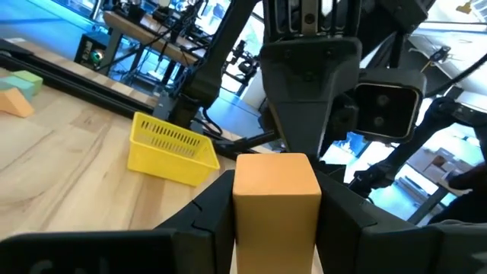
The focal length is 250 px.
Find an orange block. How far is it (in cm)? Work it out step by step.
Location: (16, 106)
Endpoints: (17, 88), (17, 115)
Span in the image = 115 - 88 = 27 px
True span ~ 4.2 cm
Distance from the camera = focal length * true span / span in the image = 250 * 4.2 / 27 = 38.9 cm
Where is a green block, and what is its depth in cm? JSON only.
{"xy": [23, 74], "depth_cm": 40.5}
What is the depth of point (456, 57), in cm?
347.8
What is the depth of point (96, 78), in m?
0.607
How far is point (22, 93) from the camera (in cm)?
38.2
